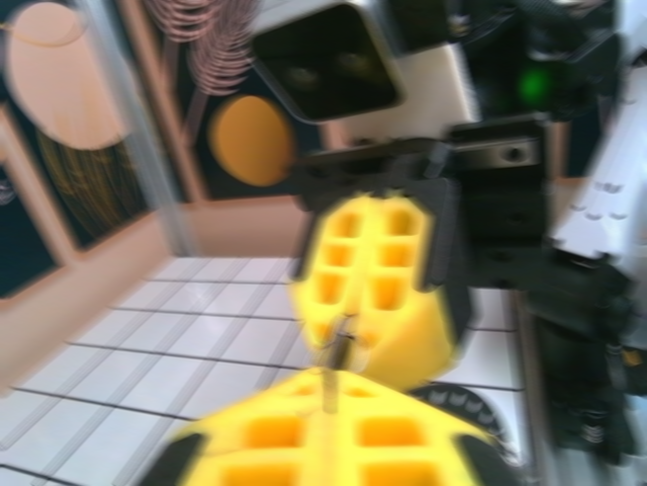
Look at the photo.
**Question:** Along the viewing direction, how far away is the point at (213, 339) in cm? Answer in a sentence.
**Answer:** The depth at the point at (213, 339) is 61.7 cm.

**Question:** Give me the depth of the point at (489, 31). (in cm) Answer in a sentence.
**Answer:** The point at (489, 31) appears at a camera distance of 18.9 cm.

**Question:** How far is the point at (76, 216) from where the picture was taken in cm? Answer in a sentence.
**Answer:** Relative to the camera, the point at (76, 216) sits at a depth of 73.8 cm.

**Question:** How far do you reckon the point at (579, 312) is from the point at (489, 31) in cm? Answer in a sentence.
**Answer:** From the point at (579, 312) to the point at (489, 31) it is 27.8 cm.

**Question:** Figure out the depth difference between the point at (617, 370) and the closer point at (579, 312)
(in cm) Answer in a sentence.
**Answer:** Compared with the point at (579, 312), the point at (617, 370) is farther from the lens by 6.1 cm.

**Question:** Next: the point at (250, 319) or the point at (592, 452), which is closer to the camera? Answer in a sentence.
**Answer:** Of the point at (250, 319) and the point at (592, 452), nearest the camera position is the point at (592, 452).

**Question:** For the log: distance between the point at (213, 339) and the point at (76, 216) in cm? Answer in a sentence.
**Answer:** Measured in 3D, the distance from the point at (213, 339) to the point at (76, 216) is 37.2 cm.

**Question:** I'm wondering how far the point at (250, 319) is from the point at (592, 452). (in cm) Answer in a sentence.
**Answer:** The vector from the point at (592, 452) to the point at (250, 319) has a length of 46.6 cm.

